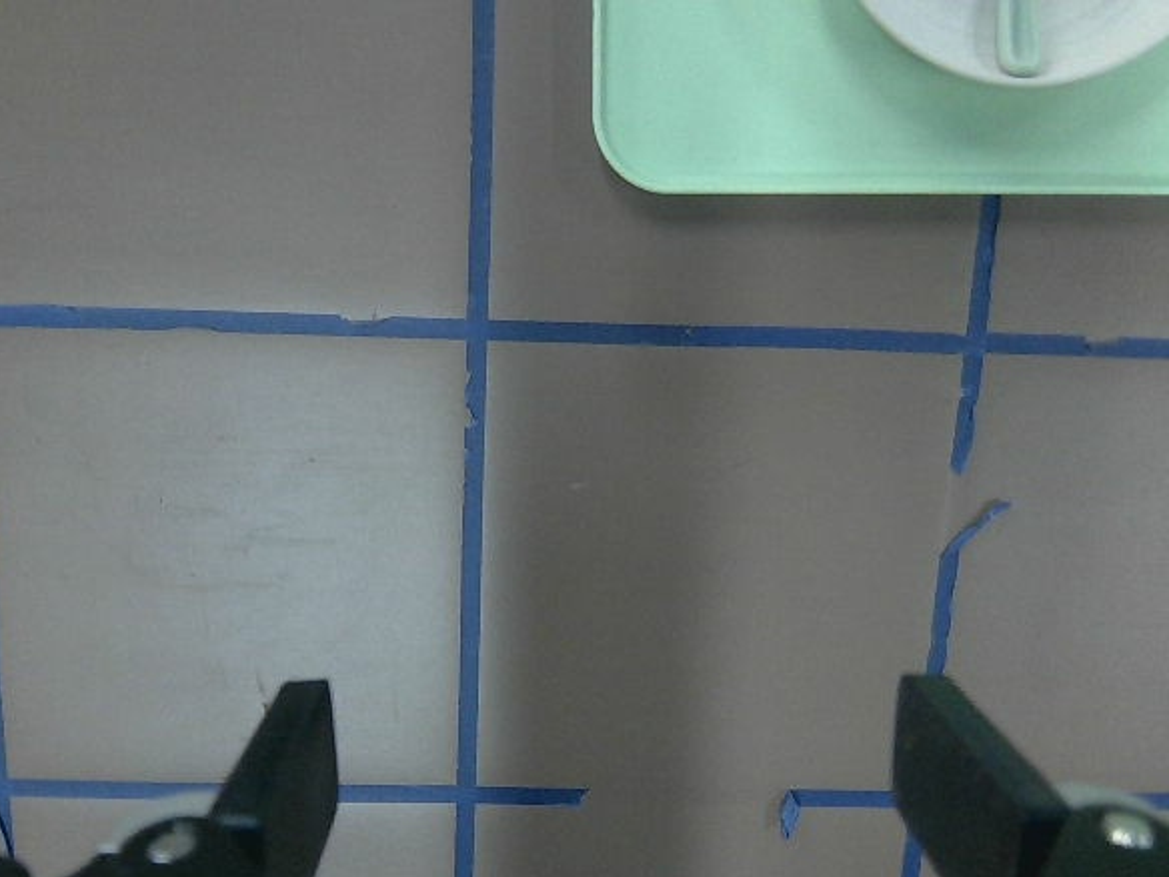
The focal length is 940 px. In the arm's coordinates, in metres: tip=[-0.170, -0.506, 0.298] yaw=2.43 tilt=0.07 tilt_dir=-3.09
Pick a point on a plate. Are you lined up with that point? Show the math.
Plate: pixel (1091, 39)
Where the gripper would land: (551, 460)
Offset right in the image ≈ 0.239 m
Offset up in the image ≈ 0.187 m
Image right, in the arm's axes = (cos(yaw), sin(yaw)) = (cos(2.43), sin(2.43)) = (-0.757, 0.653)
Image up, in the arm's axes = (-sin(yaw), cos(yaw)) = (-0.653, -0.757)
Move = offset right * image right + offset up * image up = 0.239 * (-0.757, 0.653) + 0.187 * (-0.653, -0.757) = (-0.303, 0.015) m
New position = tip + move = (-0.170, -0.506) + (-0.303, 0.015) = (-0.473, -0.491) m
Distance to move = sqrt((-0.303)^2 + 0.015^2) = 0.303 m
Lined up (within 0.02 m)? 0.303 >= 0.02, so no
